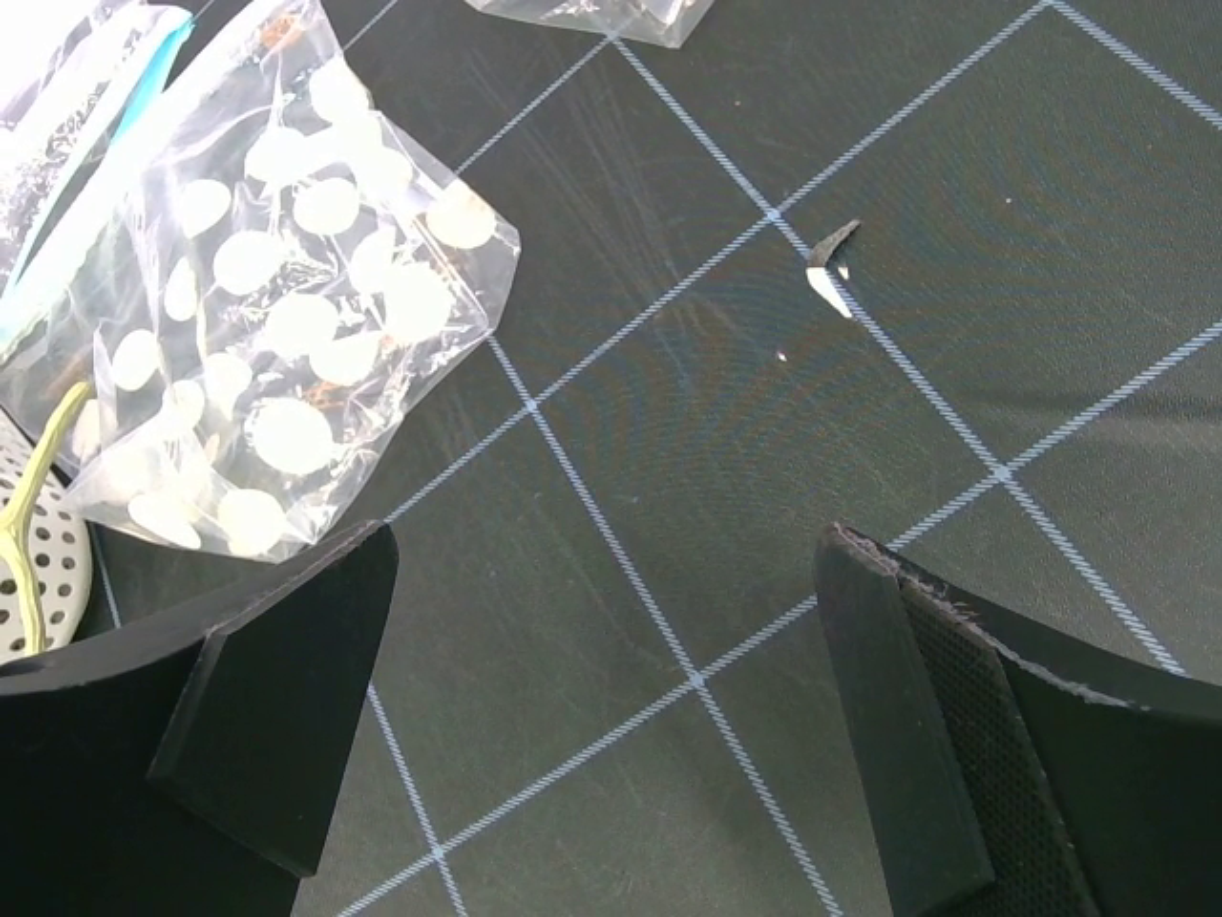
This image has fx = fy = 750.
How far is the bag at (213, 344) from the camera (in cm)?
30.3
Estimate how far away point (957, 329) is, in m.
0.214
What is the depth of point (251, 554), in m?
0.286
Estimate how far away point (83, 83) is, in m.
0.395
